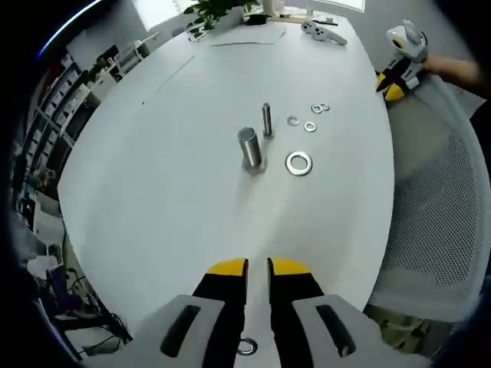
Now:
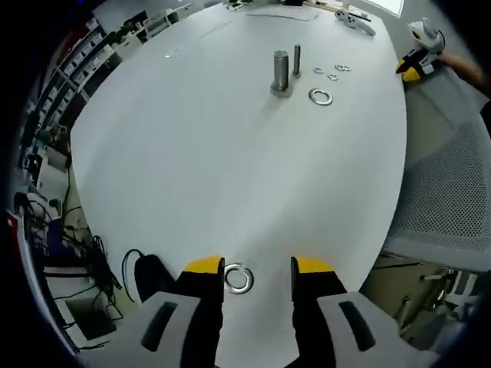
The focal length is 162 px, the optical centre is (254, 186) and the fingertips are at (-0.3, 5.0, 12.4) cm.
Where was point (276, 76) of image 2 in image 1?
[246, 158]
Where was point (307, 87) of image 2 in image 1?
[282, 153]
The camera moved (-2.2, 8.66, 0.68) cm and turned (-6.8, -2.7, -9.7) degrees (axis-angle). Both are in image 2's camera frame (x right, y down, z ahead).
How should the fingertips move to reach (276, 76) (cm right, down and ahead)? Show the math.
In image 1: (246, 158)
Lens distortion: too large to triangulate
Depth by eye ≈ 17.5 cm
Right of the camera ≈ 2.8 cm
Down from the camera ≈ -14.4 cm
From the fingertips = (right, down, depth) − fingertips = (2.8, -14.4, 17.5) − (-0.3, 5.0, 12.4) = (3.1, -19.4, 5.1) cm
Between the fingers? no
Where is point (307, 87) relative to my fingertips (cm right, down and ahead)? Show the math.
In image 1: (282, 153)
Lens distortion: too large to triangulate
Depth by eye ≈ 20.7 cm
Right of the camera ≈ 8.1 cm
Down from the camera ≈ -15.2 cm
From the fingertips = (right, down, depth) − fingertips = (8.1, -15.2, 20.7) − (-0.3, 5.0, 12.4) = (8.4, -20.2, 8.3) cm
Between the fingers? no
